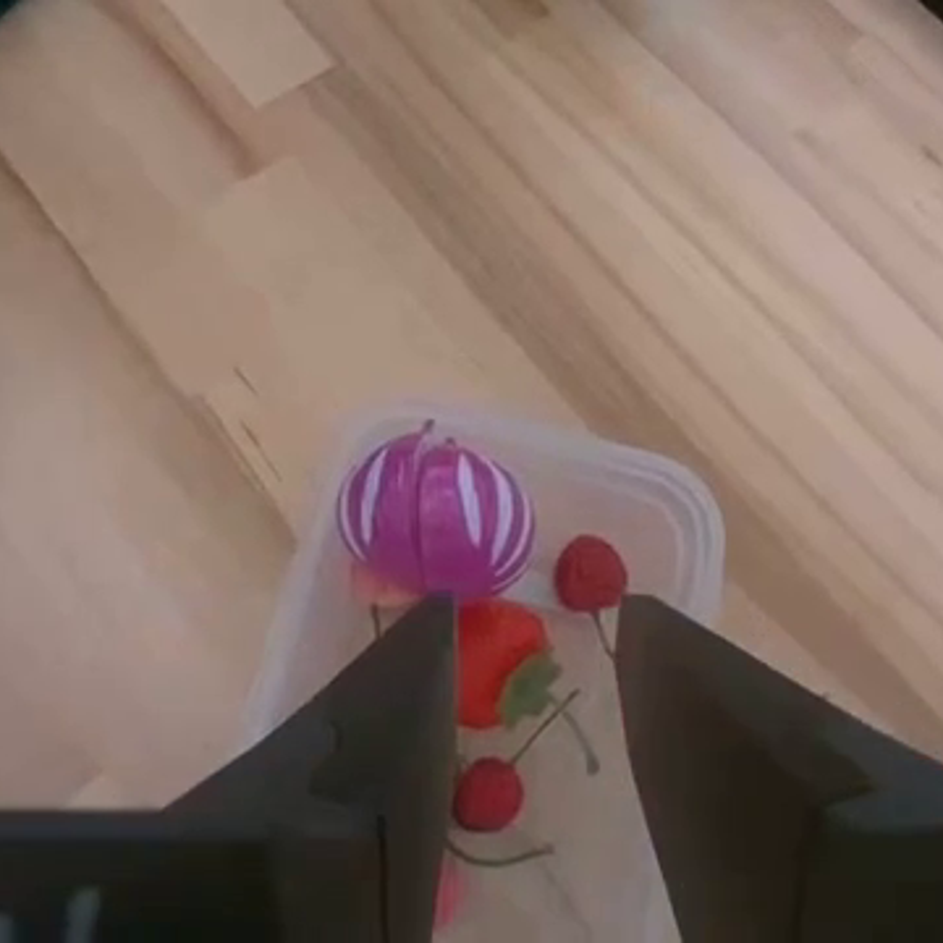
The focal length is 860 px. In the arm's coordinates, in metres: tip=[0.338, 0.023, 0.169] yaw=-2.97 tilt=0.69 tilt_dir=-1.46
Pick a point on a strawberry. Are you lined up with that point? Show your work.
Strawberry: at (501, 653)
Where the gripper would land if it went straight down: (478, 704)
Offset right in the picture ≈ 0.007 m
Offset up in the picture ≈ 0.014 m
Picture right, in the arm's axes = (cos(yaw), sin(yaw)) = (cos(-2.97), sin(-2.97)) = (-0.985, -0.171)
Picture up, in the arm's axes = (-sin(yaw), cos(yaw)) = (0.171, -0.985)
Move = offset right · picture right + offset up · picture up = 0.007 · (-0.985, -0.171) + 0.014 · (0.171, -0.985) = (-0.005, -0.015) m
Target = tip + move = (0.338, 0.023) + (-0.005, -0.015) = (0.333, 0.008) m
Length of the move = √((-0.005)² + (-0.015)²) = 0.016 m
Lined up (within 0.02 m)? 0.016 < 0.02, so yes
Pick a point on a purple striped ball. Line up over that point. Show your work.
Purple striped ball: at (433, 514)
Where the gripper would land if it went straight down: (478, 704)
Offset right in the picture ≈ -0.015 m
Offset up in the picture ≈ 0.045 m
Picture right, in the arm's axes = (cos(yaw), sin(yaw)) = (cos(-2.97), sin(-2.97)) = (-0.985, -0.171)
Picture up, in the arm's axes = (-sin(yaw), cos(yaw)) = (0.171, -0.985)
Move = offset right · picture right + offset up · picture up = -0.015 · (-0.985, -0.171) + 0.045 · (0.171, -0.985) = (0.022, -0.042) m
Target = tip + move = (0.338, 0.023) + (0.022, -0.042) = (0.360, -0.019) m
Length of the move = √(0.022² + (-0.042)²) = 0.047 m
Lined up before moving (within 0.02 m)? 0.047 ≥ 0.02, so no
